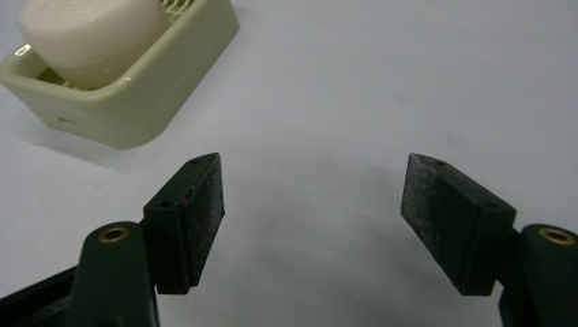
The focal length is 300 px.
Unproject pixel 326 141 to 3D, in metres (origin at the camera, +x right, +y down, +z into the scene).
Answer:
(0.018, -0.011, 0.142)

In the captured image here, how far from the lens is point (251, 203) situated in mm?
128

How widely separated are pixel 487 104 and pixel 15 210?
0.232 metres

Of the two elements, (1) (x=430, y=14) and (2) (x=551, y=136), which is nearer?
(2) (x=551, y=136)

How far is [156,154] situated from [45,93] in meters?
0.056

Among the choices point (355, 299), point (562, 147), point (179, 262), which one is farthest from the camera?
point (562, 147)

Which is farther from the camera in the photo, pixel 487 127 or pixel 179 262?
pixel 487 127

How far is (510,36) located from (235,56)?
0.527 feet

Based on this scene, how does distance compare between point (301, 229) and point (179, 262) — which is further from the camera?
point (301, 229)

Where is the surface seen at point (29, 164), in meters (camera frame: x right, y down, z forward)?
(-0.137, 0.001, 0.155)

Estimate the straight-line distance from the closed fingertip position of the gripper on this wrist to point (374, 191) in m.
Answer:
0.030

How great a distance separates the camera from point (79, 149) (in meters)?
0.157

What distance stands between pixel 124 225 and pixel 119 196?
0.082 meters

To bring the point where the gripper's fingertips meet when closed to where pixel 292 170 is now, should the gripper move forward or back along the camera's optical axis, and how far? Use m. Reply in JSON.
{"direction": "forward", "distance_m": 0.022}

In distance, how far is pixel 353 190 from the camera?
126mm

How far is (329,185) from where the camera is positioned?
0.422ft

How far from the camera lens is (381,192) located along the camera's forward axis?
4.89 inches

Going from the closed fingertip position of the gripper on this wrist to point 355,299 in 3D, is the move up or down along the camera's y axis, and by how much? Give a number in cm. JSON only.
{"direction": "down", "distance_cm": 4.1}

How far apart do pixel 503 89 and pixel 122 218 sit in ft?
0.631

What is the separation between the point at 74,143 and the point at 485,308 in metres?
0.197

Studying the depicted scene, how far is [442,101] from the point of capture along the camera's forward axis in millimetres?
147

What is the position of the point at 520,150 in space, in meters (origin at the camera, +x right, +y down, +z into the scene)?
(0.101, -0.006, 0.128)

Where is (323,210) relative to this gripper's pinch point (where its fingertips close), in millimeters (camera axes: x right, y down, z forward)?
(6, 13, 10)

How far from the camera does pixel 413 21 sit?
18.5cm

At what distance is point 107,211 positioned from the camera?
134 millimetres

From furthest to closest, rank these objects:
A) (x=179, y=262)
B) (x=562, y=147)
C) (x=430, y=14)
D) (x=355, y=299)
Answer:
(x=430, y=14), (x=562, y=147), (x=355, y=299), (x=179, y=262)

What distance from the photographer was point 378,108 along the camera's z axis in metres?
0.149
